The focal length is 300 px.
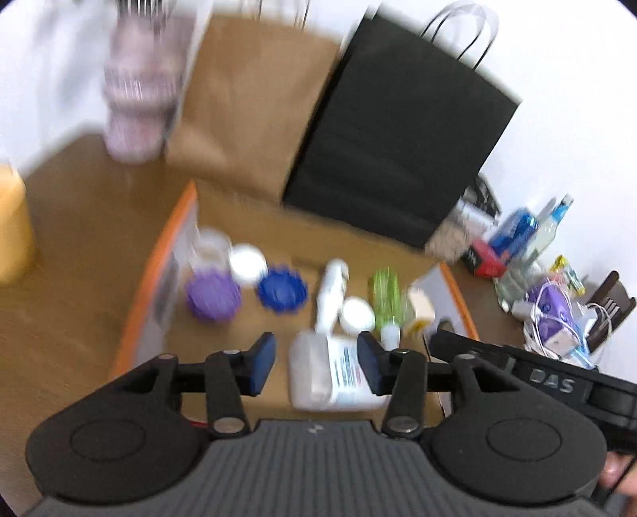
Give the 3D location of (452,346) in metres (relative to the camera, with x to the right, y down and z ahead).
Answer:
(0.073, 0.043, 0.143)

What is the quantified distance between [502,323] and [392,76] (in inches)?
18.42

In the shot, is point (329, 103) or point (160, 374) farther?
point (329, 103)

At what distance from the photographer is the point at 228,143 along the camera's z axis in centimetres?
41.0

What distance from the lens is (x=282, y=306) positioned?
298 millimetres

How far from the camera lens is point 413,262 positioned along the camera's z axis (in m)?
0.38

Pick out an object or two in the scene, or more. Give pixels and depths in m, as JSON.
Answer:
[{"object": "brown paper bag", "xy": [251, 111], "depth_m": 0.383}, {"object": "large white jug", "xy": [334, 374], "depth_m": 0.229}, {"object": "green bottle", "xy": [384, 294], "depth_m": 0.360}, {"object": "white tube", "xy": [330, 294], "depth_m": 0.321}, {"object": "blue spiky ball", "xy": [282, 290], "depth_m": 0.305}, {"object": "purple spiky ball", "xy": [213, 294], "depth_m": 0.266}]

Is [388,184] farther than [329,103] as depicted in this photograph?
Yes

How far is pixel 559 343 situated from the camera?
17.21 inches

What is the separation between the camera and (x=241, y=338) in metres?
0.27

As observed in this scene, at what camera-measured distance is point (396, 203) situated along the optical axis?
44.6cm

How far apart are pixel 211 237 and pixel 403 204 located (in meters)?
0.29

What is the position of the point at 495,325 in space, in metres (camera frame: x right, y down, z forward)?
(0.327, 0.110, 0.469)

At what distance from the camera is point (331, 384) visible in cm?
22.4

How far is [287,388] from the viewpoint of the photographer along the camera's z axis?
0.832ft

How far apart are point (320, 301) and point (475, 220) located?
1.096 feet

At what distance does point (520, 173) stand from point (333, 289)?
0.51 m

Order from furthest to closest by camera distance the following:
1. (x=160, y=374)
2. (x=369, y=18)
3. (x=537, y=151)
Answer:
(x=537, y=151)
(x=369, y=18)
(x=160, y=374)
